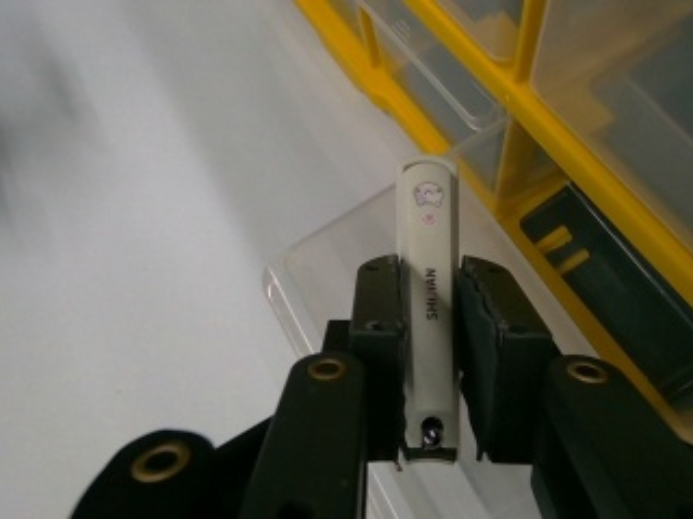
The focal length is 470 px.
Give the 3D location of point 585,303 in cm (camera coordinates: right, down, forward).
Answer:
(11.3, 2.1, 21.3)

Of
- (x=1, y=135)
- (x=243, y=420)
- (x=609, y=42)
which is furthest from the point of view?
(x=1, y=135)

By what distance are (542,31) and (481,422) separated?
10.9cm

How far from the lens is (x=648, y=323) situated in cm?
20.3

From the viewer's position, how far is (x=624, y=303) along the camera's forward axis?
0.684 feet

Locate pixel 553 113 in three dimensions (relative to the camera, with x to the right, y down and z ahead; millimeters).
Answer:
(65, -46, 142)

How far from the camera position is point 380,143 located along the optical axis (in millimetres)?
296

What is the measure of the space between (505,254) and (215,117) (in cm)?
24.7

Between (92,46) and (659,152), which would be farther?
(92,46)

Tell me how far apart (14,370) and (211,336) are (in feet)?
0.408

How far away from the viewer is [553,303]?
0.145 metres

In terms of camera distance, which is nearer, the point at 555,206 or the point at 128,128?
the point at 555,206

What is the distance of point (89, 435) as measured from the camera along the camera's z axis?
26.8 centimetres

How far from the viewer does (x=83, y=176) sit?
13.27 inches

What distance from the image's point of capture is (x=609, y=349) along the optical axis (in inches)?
7.93

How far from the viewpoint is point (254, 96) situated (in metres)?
0.332

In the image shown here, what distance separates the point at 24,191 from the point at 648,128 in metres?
0.378

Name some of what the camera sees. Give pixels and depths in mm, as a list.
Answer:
- white nail clipper (427, 284): 93 mm
- drawer (338, 260): 161 mm
